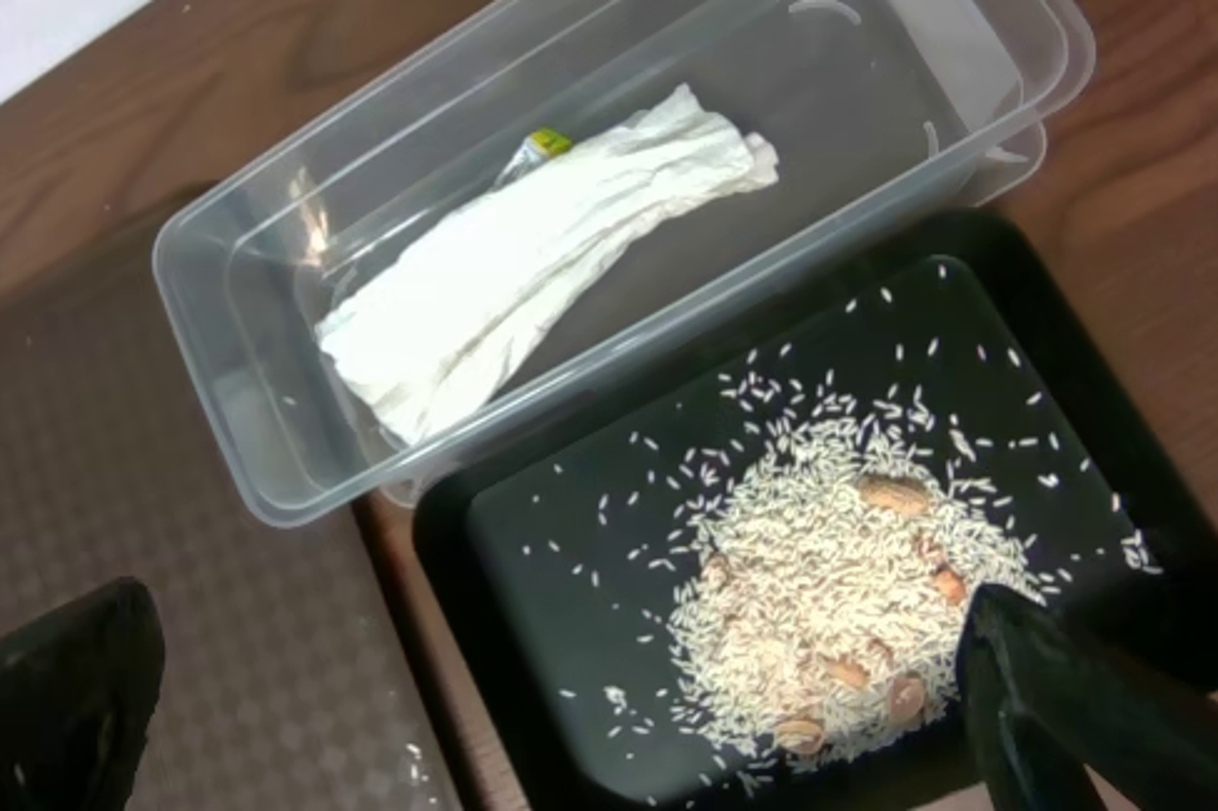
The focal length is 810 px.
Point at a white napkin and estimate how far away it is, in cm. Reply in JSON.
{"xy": [433, 335], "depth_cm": 35.0}
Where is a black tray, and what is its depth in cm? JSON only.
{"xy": [547, 627], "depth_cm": 36.5}
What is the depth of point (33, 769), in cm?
7.4
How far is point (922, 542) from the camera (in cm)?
32.7
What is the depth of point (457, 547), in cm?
37.0
